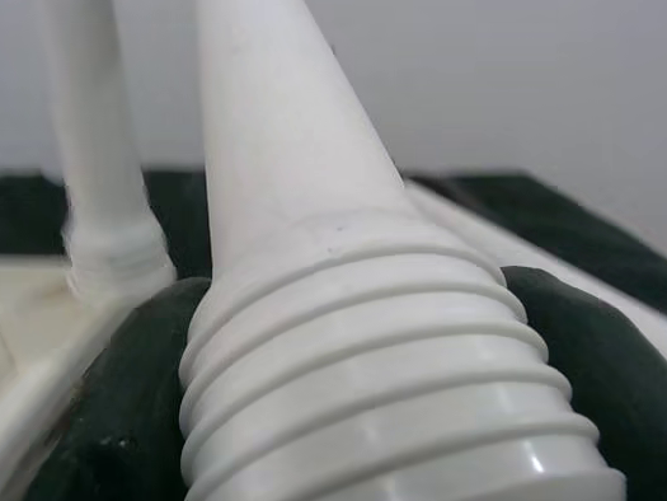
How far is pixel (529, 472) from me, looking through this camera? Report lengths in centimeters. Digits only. 5.7
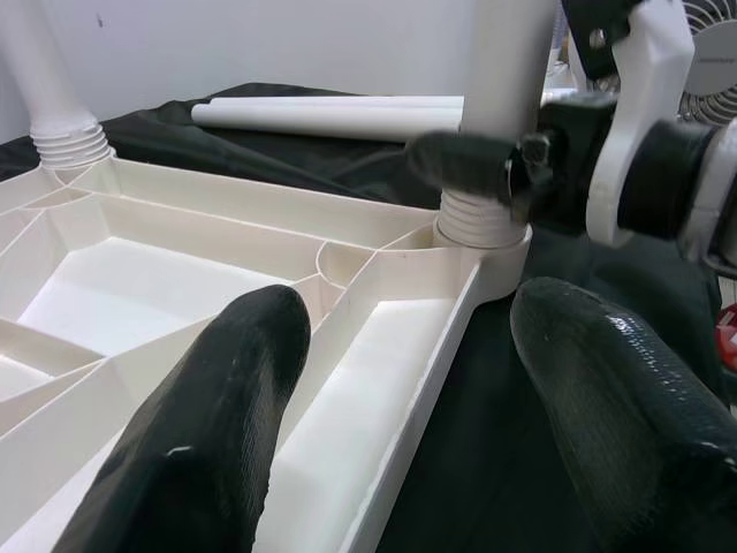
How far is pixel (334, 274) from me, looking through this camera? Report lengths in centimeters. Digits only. 26.2
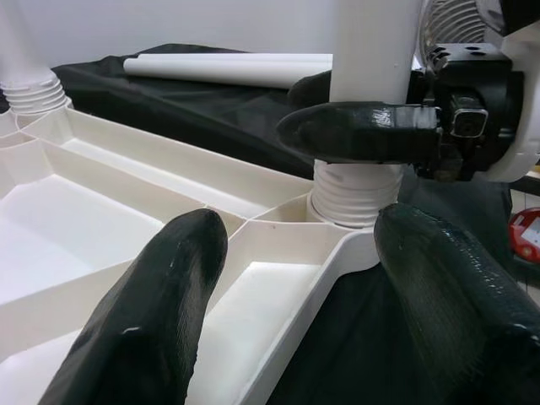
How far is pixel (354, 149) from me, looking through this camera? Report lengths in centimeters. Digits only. 13.7
